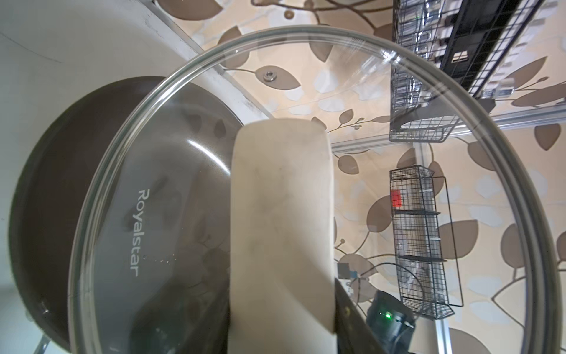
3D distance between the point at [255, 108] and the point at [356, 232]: 558 millimeters
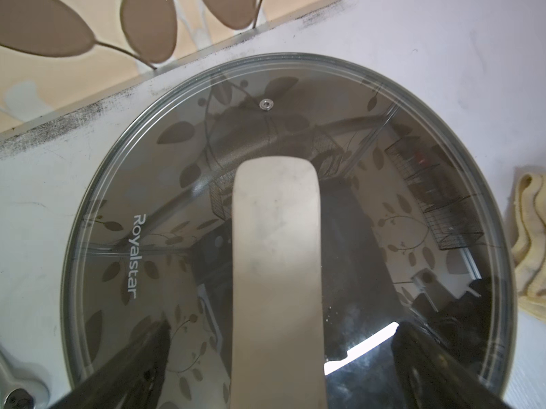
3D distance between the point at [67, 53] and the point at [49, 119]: 87 millimeters
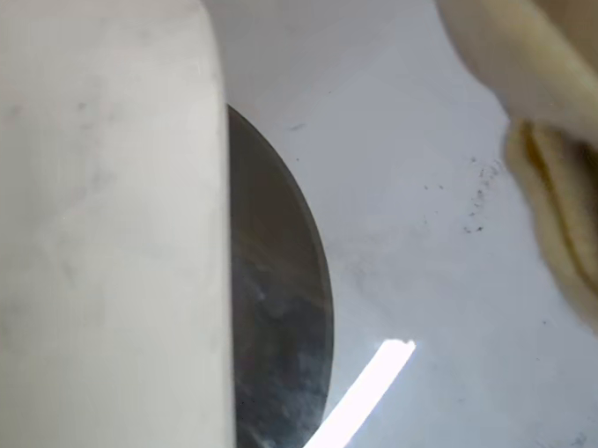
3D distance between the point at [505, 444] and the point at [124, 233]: 373 millimeters
